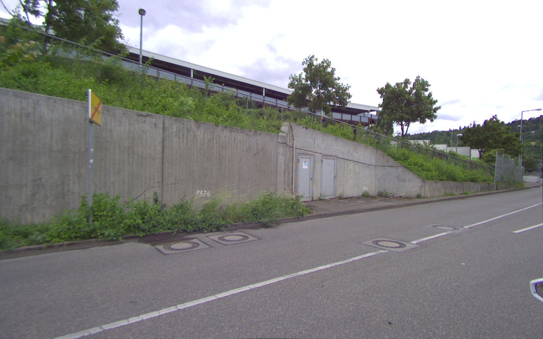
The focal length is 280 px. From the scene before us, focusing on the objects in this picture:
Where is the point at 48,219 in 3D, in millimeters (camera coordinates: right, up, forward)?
(-4865, -1007, 6020)

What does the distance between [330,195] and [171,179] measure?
816 cm

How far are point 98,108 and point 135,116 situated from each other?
3.04 ft

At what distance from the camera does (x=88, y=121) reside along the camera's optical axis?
22.1 feet

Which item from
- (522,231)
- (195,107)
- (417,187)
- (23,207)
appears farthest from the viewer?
(417,187)

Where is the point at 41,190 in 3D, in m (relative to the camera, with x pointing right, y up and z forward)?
(-5.20, -0.41, 6.25)

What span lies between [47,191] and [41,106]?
1830 mm

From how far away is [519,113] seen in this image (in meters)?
45.5

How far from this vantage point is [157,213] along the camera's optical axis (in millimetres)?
7224

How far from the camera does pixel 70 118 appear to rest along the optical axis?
648 cm

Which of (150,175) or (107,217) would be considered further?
(150,175)

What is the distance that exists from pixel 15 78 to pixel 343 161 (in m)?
12.4

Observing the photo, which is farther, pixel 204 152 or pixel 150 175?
pixel 204 152

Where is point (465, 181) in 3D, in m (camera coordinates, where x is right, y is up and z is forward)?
(13.69, -0.66, 19.85)

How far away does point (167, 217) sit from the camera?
6.80 metres

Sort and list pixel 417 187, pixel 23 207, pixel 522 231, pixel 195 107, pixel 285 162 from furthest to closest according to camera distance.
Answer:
1. pixel 417 187
2. pixel 285 162
3. pixel 195 107
4. pixel 522 231
5. pixel 23 207

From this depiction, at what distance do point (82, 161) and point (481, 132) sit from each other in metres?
38.3

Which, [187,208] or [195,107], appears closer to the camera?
[187,208]

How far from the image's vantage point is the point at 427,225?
8179mm

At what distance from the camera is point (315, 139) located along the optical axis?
12767 mm

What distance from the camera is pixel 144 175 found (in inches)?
295

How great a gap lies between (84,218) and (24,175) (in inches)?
65.6

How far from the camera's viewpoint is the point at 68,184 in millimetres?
6533
